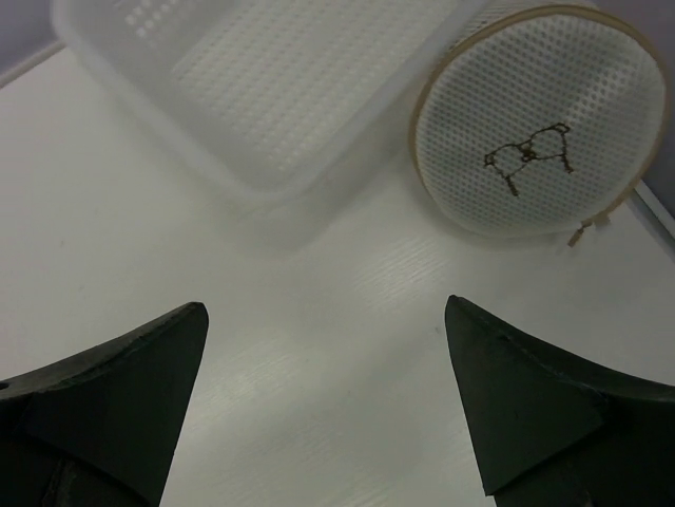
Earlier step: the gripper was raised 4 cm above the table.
Straight-line distance, the spot at pixel 543,455 to the point at 538,117 in meters? Digits only.
0.254
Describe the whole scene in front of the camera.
A white surface holds a translucent white plastic basket with a perforated bottom at the upper left and a round, tan-rimmed piece of white mesh with dark brown stitching at the upper right. Two dark gripper fingers reach in from the lower left and lower right. The middle of the surface between them is empty.
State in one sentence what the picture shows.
A gripper's two dark fingers are open above a white surface with a white plastic basket and a round hoop of white mesh with brown stitching.
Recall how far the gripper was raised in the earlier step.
The gripper was raised 4 cm.
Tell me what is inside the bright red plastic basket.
The plastic basket is white, not red, and the part of it in view looks empty.
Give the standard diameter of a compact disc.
12 cm
